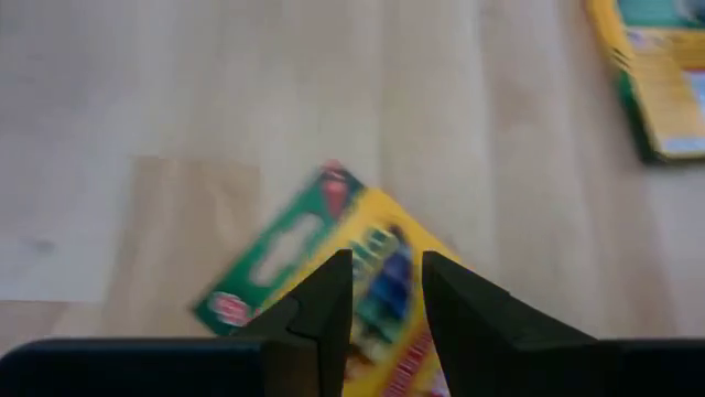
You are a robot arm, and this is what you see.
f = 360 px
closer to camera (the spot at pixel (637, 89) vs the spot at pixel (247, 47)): spot at pixel (247, 47)
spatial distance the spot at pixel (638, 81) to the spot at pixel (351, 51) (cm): 14.2
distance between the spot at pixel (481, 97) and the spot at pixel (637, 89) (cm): 8.1
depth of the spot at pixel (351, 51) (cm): 14.9
